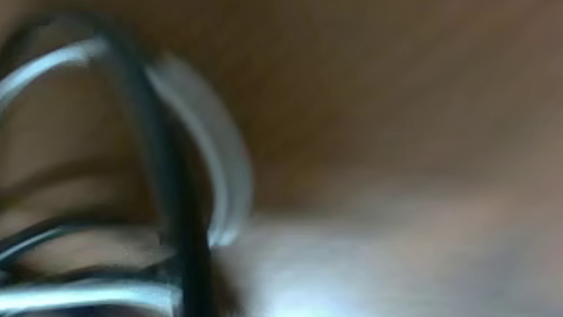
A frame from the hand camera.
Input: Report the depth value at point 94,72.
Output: 136 millimeters.
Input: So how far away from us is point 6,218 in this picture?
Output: 138 millimeters.
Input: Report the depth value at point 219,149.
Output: 139 millimeters.
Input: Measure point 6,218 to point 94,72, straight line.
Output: 42 millimeters.
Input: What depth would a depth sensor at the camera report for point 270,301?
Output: 143 millimeters.
